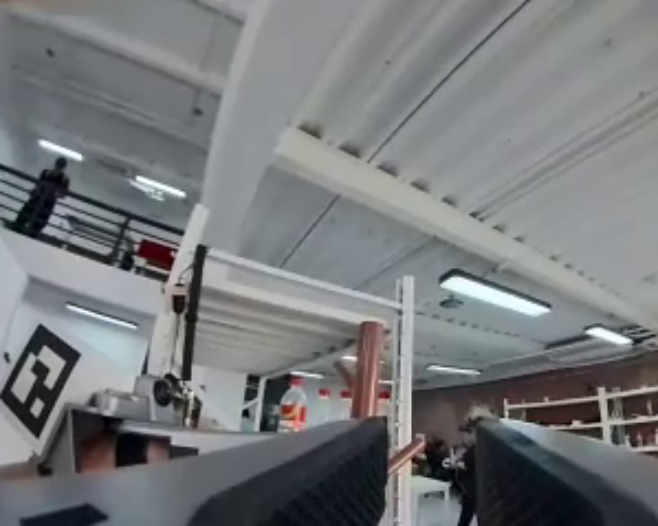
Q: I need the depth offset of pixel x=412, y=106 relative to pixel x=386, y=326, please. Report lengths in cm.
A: 46 cm
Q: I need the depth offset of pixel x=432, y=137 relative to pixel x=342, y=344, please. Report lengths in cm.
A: 34 cm
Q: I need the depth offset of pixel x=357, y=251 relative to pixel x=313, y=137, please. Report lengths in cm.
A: 98 cm
